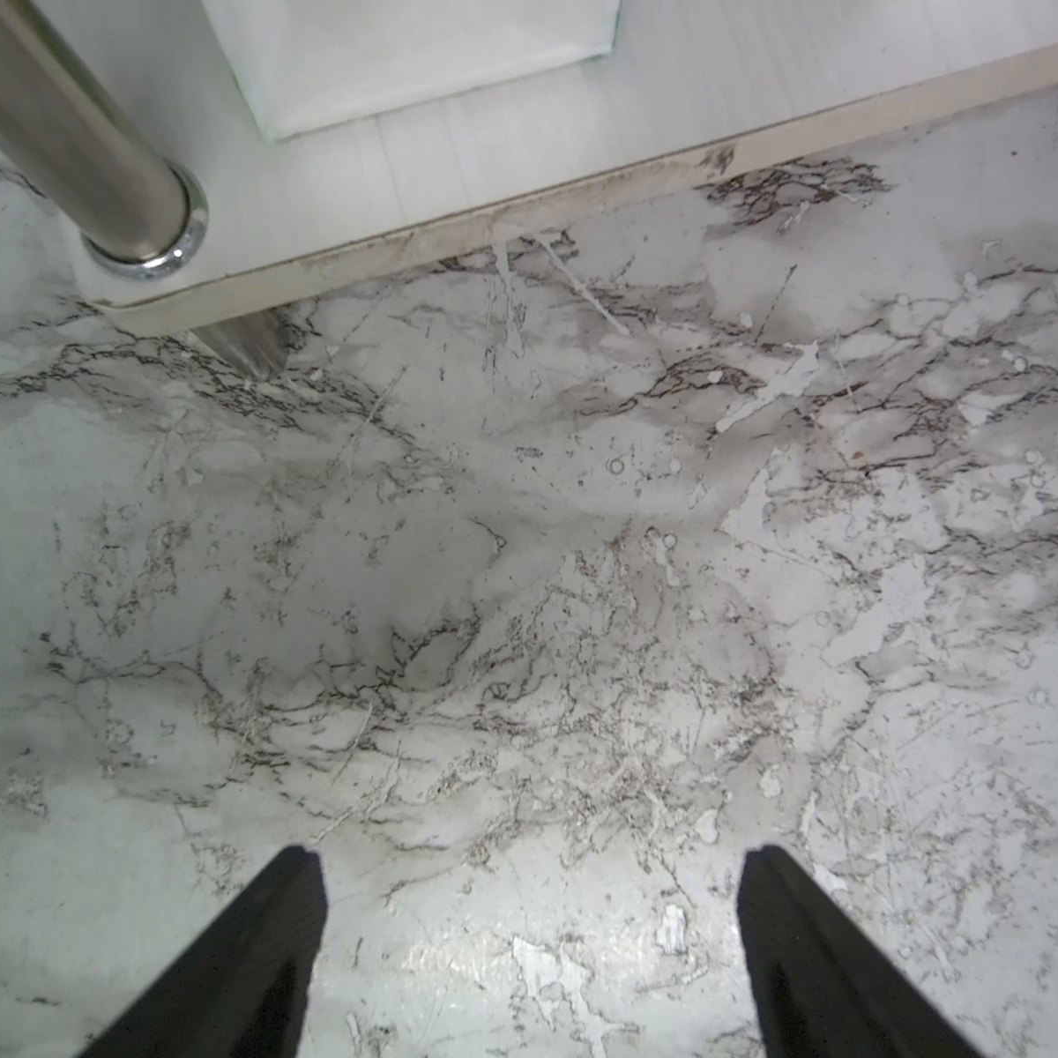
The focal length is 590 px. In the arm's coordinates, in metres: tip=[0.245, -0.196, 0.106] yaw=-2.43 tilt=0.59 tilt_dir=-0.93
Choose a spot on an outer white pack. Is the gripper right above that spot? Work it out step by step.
Outer white pack: pixel (329, 60)
Where the gripper would land: (505, 743)
Gap right in the image ≈ -0.042 m
Gap up in the image ≈ 0.151 m
Image right, in the arm's axes = (cos(yaw), sin(yaw)) = (cos(-2.43), sin(-2.43)) = (-0.757, -0.653)
Image up, in the arm's axes = (-sin(yaw), cos(yaw)) = (0.653, -0.757)
Move = gap right · image right + gap up · image up = -0.042 · (-0.757, -0.653) + 0.151 · (0.653, -0.757) = (0.130, -0.087) m
Target = tip + move = (0.245, -0.196) + (0.130, -0.087) = (0.375, -0.283) m
Distance to move = √(0.130² + (-0.087)²) = 0.156 m
Lined up (within 0.02 m)? 0.156 ≥ 0.02, so no
